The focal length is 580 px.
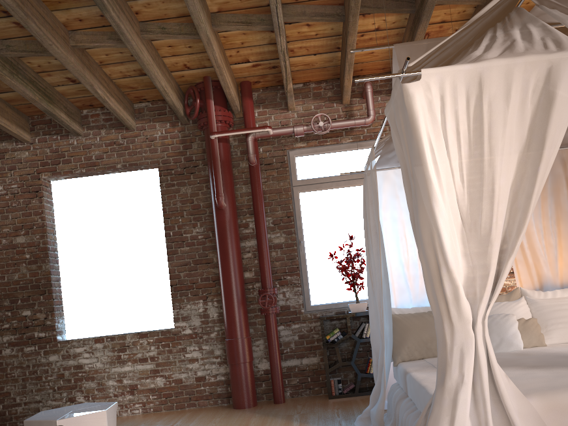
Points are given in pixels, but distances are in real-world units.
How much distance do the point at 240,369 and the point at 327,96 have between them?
10.0ft

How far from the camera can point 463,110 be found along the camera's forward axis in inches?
108

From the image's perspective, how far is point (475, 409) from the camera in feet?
8.44

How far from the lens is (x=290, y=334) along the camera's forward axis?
6087 millimetres

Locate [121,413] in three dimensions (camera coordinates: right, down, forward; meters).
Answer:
(-1.75, 2.16, 6.09)

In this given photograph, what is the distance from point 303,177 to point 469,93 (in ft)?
12.2

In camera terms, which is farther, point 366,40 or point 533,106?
point 366,40

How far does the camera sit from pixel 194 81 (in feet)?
20.1

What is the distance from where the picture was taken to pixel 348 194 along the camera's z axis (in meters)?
6.34

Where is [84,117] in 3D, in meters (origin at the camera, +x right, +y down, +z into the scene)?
(-2.19, -1.03, 6.55)

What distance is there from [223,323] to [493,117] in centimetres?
416

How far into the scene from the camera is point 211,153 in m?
5.93

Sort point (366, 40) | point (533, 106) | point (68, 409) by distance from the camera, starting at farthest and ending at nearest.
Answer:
point (366, 40)
point (68, 409)
point (533, 106)

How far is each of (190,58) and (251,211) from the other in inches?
65.2

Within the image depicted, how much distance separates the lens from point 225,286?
591cm

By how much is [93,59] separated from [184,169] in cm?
146

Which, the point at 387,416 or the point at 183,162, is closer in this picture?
the point at 387,416

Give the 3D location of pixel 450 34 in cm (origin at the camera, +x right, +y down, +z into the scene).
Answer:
(159, -170, 566)

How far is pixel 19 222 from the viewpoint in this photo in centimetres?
644

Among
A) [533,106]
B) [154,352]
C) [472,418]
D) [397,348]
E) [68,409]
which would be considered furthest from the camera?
[154,352]

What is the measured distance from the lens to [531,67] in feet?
8.93

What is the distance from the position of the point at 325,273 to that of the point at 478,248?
3.65 meters

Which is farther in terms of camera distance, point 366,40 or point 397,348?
point 366,40
